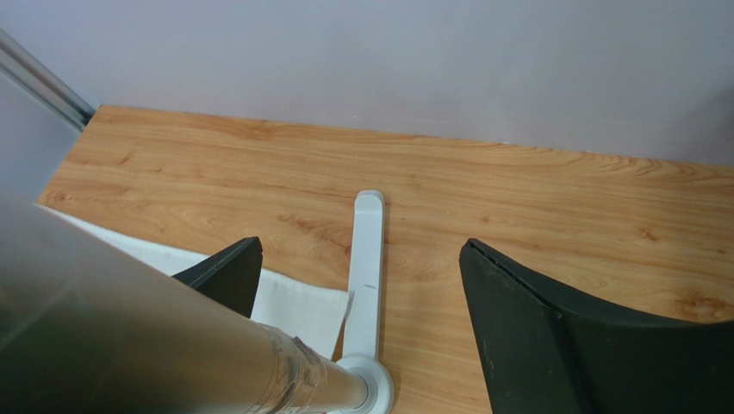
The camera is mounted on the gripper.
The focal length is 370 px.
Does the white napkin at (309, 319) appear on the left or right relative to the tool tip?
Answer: left
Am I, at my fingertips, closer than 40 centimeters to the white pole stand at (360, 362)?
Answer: yes
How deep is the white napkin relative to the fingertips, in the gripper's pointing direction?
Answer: about 6.0 centimeters
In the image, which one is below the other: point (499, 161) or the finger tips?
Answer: the finger tips
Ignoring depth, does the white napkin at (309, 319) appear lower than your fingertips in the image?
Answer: yes
